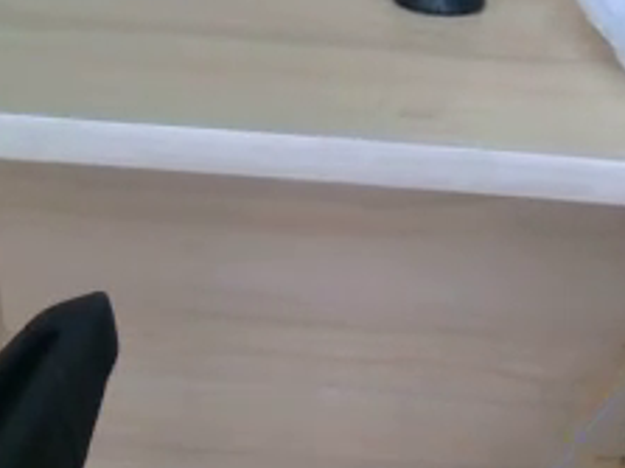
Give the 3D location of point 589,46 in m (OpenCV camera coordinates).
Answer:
(0.138, -0.093, 0.459)

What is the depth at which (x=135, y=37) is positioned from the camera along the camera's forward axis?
1.487 feet

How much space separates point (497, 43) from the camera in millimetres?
461

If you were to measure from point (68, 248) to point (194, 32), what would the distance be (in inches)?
20.12

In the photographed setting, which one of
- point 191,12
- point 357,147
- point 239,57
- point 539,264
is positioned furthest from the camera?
point 539,264

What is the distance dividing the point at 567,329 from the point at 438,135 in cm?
58.6

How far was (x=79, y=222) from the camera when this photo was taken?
910 millimetres

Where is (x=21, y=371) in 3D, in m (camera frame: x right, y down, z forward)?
(-0.036, 0.017, 0.114)

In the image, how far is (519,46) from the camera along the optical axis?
45.7cm

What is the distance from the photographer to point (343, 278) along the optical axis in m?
0.909

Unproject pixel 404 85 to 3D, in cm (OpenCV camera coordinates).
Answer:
(4.1, -6.4, 41.1)

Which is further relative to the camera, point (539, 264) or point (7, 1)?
point (539, 264)

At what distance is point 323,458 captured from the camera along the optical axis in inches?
40.94

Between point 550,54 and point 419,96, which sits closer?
point 419,96

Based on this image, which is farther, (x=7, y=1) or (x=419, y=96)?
(x=7, y=1)

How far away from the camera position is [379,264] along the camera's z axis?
0.894m

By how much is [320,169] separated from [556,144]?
0.094m

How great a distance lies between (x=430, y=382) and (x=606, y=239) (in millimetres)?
245

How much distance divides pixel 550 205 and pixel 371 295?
0.648 ft

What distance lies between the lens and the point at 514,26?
0.481 metres

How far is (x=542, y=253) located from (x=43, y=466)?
800 millimetres

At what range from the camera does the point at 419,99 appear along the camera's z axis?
0.400 meters

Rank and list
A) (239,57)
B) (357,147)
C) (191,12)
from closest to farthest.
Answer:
(357,147) < (239,57) < (191,12)
